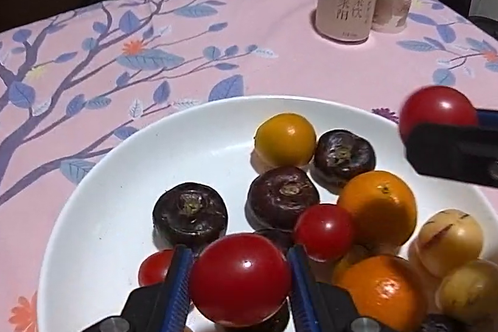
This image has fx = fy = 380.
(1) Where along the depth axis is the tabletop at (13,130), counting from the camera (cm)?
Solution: 28.2 centimetres.
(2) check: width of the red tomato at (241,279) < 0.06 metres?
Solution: Yes.
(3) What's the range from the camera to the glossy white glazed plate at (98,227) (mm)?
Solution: 195 millimetres.
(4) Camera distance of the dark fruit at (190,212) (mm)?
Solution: 197 millimetres.
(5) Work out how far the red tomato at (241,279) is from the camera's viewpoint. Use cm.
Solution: 10.1 centimetres.
